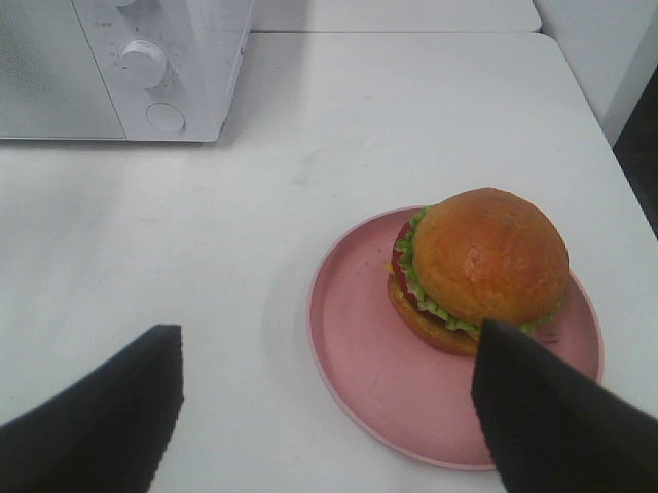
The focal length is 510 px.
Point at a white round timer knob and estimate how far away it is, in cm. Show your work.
Position in the image: (142, 61)
Opposite edges: (134, 83), (153, 44)
Span in the image = sqrt((153 - 134)^2 + (83 - 44)^2) = 43 px
Real span: about 3.8 cm
Distance = focal length * real span / span in the image = 510 * 3.8 / 43 = 45.1 cm
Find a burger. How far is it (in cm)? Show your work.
Position in the image: (480, 256)
Opposite edges: (393, 304), (559, 236)
Span in the image = sqrt((559 - 393)^2 + (304 - 236)^2) = 179 px
Real span: about 12.3 cm
Distance = focal length * real span / span in the image = 510 * 12.3 / 179 = 35.0 cm
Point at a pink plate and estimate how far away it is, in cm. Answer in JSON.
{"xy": [405, 389], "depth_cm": 36.0}
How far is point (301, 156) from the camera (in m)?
0.532
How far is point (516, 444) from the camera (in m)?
0.100
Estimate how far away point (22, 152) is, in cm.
53.7
